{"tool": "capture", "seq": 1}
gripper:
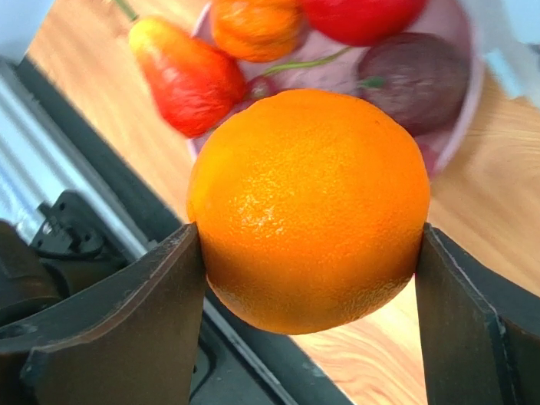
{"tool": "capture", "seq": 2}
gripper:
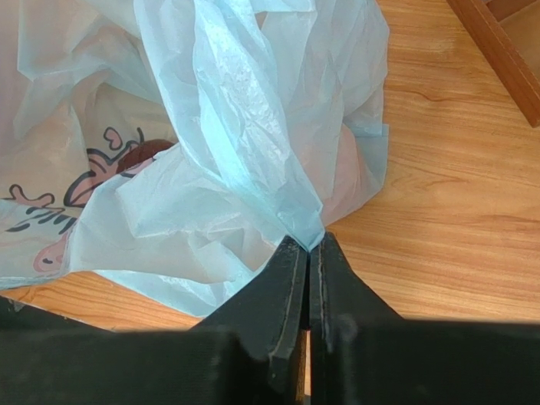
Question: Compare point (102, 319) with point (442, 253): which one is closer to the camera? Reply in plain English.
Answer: Comparing point (102, 319) with point (442, 253), the nearer to the camera is point (442, 253).

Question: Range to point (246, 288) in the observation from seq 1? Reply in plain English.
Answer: The distance from the camera to point (246, 288) in the observation from seq 1 is 131 mm.

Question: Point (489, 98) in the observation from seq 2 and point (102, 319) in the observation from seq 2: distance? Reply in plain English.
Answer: From point (489, 98) in the observation from seq 2 to point (102, 319) in the observation from seq 2 it is 378 mm.

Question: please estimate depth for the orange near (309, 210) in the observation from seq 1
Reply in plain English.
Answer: The orange near (309, 210) in the observation from seq 1 has a depth from the camera of 121 mm.

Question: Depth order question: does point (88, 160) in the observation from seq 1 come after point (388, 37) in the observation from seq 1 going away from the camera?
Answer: yes

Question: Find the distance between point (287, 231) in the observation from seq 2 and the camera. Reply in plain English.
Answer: From where the picture was taken, point (287, 231) in the observation from seq 2 is about 135 mm away.

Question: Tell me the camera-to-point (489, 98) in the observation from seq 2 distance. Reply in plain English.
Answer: Seen from the camera, point (489, 98) in the observation from seq 2 lies at a depth of 371 mm.

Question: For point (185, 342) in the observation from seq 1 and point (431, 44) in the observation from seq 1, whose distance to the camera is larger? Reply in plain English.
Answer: From the camera's viewpoint, the farther of point (185, 342) in the observation from seq 1 and point (431, 44) in the observation from seq 1 is point (431, 44) in the observation from seq 1.

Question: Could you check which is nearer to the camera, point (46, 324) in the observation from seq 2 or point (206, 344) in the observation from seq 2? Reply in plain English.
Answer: For point (46, 324) in the observation from seq 2 versus point (206, 344) in the observation from seq 2, closer to the camera is point (206, 344) in the observation from seq 2.

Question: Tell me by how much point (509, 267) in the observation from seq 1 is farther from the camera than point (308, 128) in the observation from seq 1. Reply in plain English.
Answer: Subtracting the depth of point (308, 128) in the observation from seq 1 from that of point (509, 267) in the observation from seq 1 gives 132 mm.

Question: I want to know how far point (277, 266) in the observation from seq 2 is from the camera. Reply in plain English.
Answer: Point (277, 266) in the observation from seq 2 sits 115 mm from the camera.

